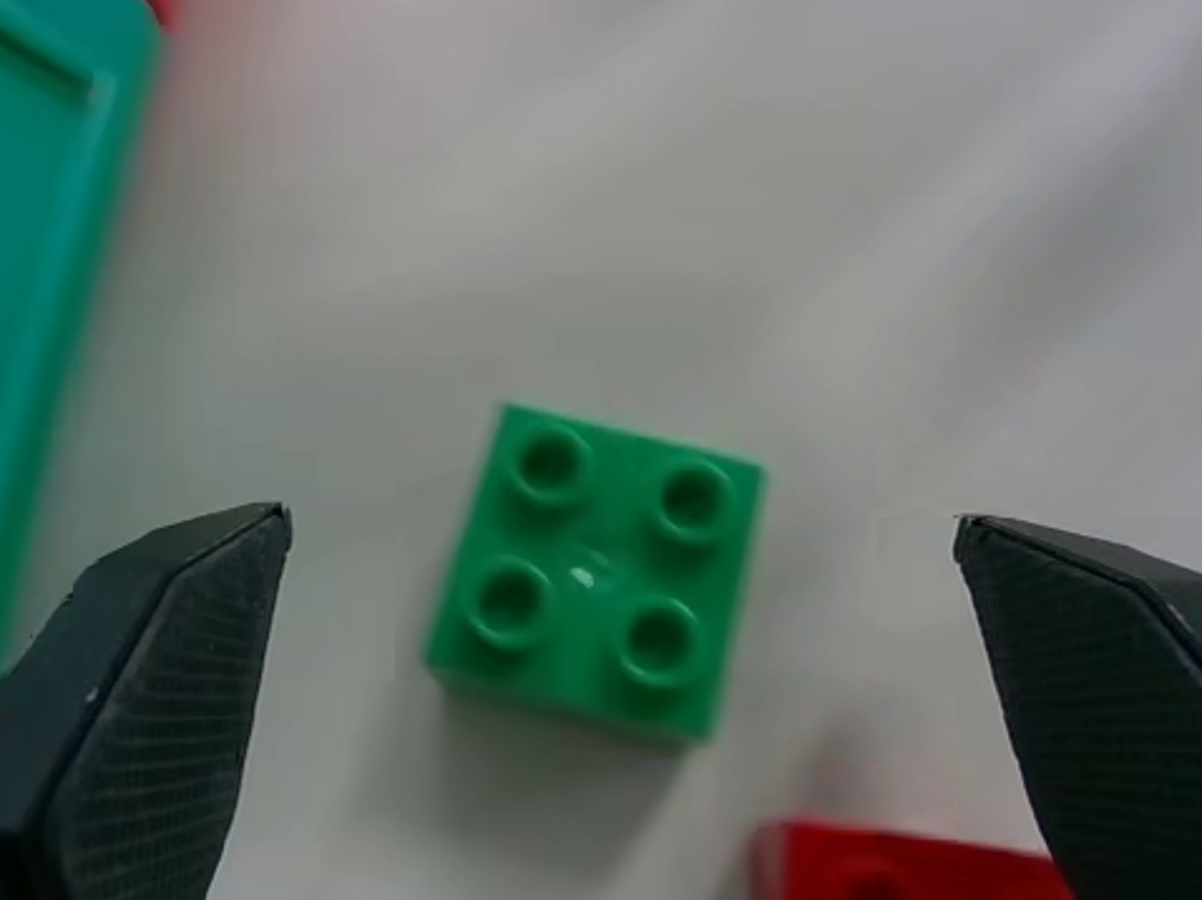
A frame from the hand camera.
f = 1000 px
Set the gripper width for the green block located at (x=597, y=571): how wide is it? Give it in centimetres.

3.2 cm.

